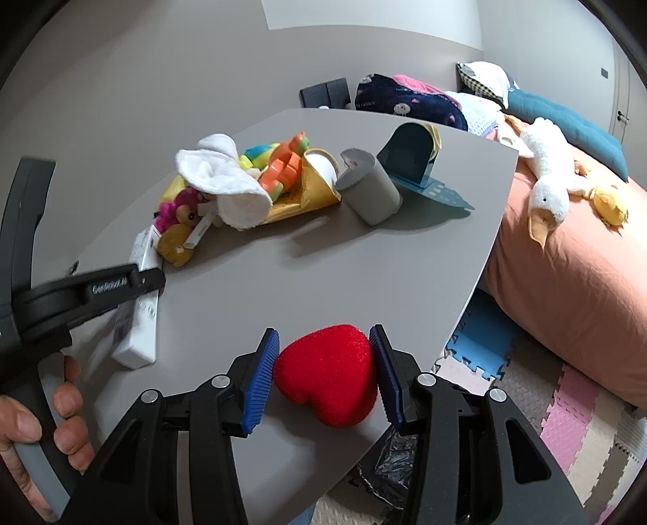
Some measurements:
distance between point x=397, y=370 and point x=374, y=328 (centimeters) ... 3.1
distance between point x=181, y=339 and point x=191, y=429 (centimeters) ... 11.9
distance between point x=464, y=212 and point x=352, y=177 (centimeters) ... 10.8
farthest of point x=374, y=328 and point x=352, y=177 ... point x=352, y=177
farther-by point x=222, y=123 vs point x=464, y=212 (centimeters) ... 22.8
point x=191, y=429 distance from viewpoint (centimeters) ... 5.1
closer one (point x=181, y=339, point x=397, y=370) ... point x=397, y=370
